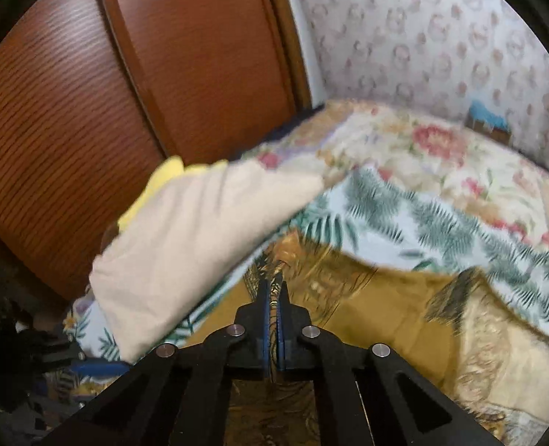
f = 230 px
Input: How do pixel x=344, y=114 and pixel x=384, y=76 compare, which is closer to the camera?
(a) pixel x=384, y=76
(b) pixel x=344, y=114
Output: b
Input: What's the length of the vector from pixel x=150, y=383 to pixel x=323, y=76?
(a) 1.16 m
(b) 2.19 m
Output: b
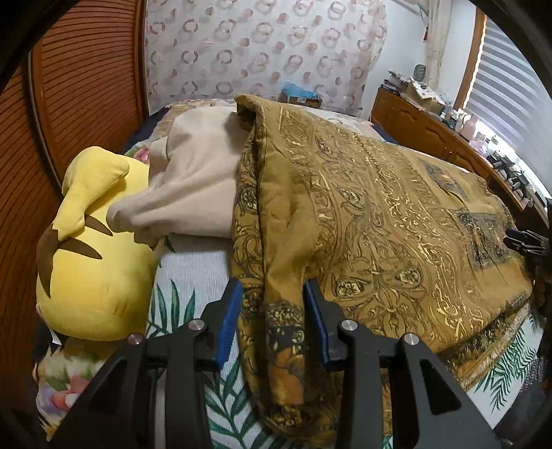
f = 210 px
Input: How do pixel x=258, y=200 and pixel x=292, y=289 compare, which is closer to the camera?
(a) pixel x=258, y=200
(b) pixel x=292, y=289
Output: b
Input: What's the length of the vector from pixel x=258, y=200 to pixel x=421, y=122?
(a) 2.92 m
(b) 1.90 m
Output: b
